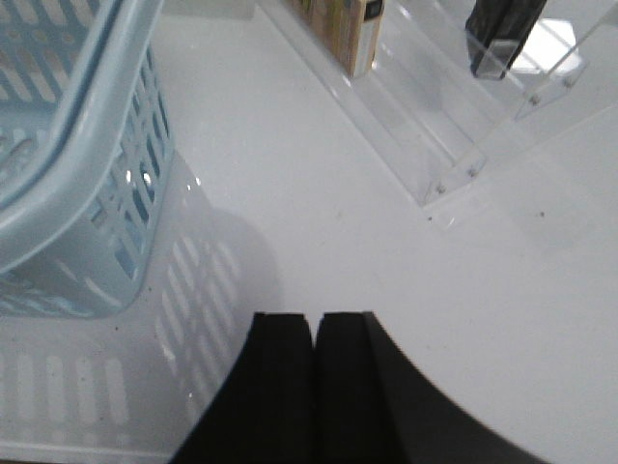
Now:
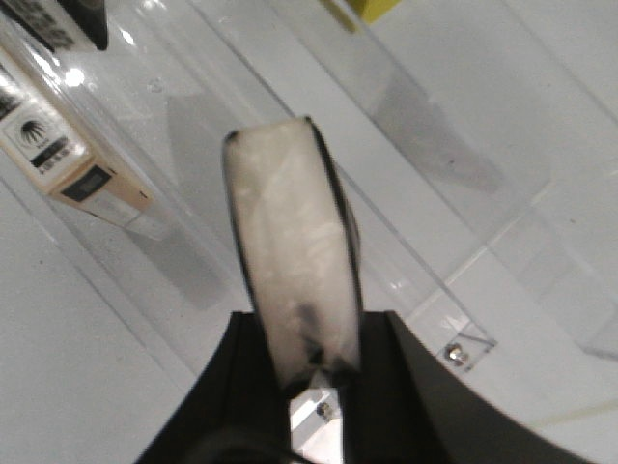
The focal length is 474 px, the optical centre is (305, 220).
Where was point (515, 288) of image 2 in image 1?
[600, 150]
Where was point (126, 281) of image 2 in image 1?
[350, 105]
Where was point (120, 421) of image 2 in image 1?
[337, 172]
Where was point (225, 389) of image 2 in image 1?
on the gripper
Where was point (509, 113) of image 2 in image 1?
[595, 62]
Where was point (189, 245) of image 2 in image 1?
[389, 94]
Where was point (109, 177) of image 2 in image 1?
[381, 9]
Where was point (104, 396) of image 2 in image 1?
[330, 157]
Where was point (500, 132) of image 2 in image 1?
[590, 70]
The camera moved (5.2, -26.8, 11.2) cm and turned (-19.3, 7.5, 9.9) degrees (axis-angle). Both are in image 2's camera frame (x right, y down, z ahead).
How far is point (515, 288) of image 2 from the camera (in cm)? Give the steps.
In image 1: (600, 150)
Lens distortion: small
Without the rotation = (600, 150) rotated by (19.3, -7.5, -9.9) degrees = (520, -66)
Parallax in y = -66 − 288 = -354 px
Pixels from centre = -66 − 220 = -286 px
Depth = (focal length × move down − pixels from centre × move ahead) ÷ parallax = (474 × (-26.8) − (-286) × 11.2) ÷ (-354) = (-12703.2 − (-3203.2)) ÷ (-354) = -9500 ÷ (-354) = 26.8 cm
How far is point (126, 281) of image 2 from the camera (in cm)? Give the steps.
In image 1: (350, 105)
Lens distortion: small
Without the rotation = (350, 105) rotated by (19.3, -7.5, -9.9) degrees = (251, -88)
Parallax in y = -88 − 281 = -369 px
Pixels from centre = -88 − 220 = -308 px
Depth = (focal length × move down − pixels from centre × move ahead) ÷ parallax = (474 × (-26.8) − (-308) × 11.2) ÷ (-369) = (-12703.2 − (-3449.6)) ÷ (-369) = -9253.6 ÷ (-369) = 25.1 cm
